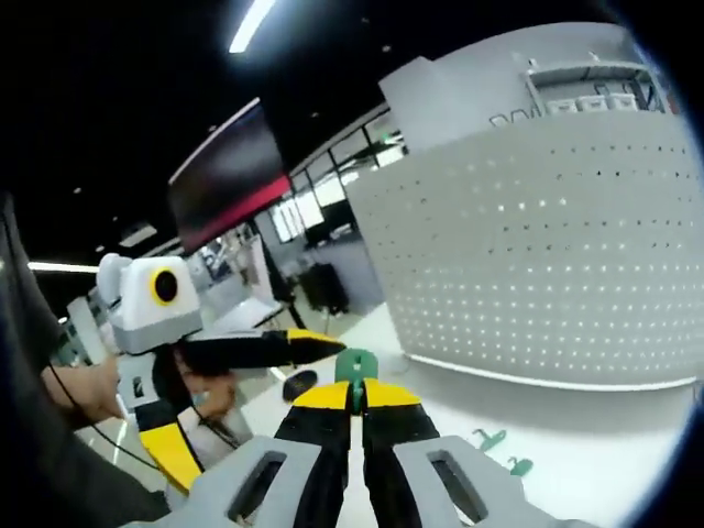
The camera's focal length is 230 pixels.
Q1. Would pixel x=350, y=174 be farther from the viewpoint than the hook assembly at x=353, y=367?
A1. yes

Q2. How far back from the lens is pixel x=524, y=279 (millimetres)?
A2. around 234 mm

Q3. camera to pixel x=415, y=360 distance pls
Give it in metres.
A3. around 0.455 m

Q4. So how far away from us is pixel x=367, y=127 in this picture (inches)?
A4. around 134.5 in

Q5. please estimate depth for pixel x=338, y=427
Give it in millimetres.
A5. around 65 mm

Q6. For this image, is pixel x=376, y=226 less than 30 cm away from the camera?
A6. no

